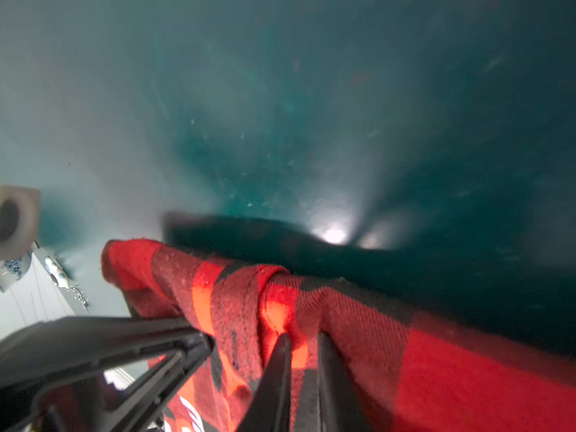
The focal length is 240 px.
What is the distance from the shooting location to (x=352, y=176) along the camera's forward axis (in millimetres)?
76

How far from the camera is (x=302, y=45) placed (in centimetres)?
6.7

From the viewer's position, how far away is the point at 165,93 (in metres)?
0.105

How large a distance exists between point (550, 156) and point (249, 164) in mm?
86

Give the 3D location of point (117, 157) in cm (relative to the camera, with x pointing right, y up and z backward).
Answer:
(-10.4, 3.4, -15.2)

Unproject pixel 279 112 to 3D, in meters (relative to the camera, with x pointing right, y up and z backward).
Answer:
(-0.003, 0.032, -0.080)

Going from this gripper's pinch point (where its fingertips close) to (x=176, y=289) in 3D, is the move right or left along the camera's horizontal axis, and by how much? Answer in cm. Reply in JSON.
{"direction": "left", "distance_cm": 5.8}

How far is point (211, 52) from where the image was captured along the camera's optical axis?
84 mm

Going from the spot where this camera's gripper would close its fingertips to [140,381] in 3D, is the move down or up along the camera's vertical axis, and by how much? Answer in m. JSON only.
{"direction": "down", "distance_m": 0.029}

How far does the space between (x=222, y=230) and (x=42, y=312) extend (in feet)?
2.037

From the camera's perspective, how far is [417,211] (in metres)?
0.070

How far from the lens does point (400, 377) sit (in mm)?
70

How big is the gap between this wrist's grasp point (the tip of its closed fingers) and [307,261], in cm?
3.2

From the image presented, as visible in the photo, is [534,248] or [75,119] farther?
[75,119]

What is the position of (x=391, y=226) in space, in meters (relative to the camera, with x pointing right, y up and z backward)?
(0.033, -0.003, -0.076)

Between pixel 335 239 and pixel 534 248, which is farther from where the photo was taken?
pixel 335 239

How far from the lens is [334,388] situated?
0.210 feet

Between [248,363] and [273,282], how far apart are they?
0.036 m

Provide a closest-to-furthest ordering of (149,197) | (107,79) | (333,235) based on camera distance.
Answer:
(333,235) → (107,79) → (149,197)

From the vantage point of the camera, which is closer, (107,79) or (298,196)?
(298,196)

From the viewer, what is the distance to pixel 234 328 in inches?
3.91

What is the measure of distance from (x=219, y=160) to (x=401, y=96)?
74 millimetres

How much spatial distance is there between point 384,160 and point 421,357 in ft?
0.172

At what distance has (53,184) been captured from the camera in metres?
0.243

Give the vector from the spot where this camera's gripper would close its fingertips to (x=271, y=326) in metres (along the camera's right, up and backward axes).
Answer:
(-0.009, 0.009, 0.003)

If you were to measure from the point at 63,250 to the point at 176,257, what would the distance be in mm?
336

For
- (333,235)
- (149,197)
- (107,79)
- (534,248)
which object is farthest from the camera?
(149,197)
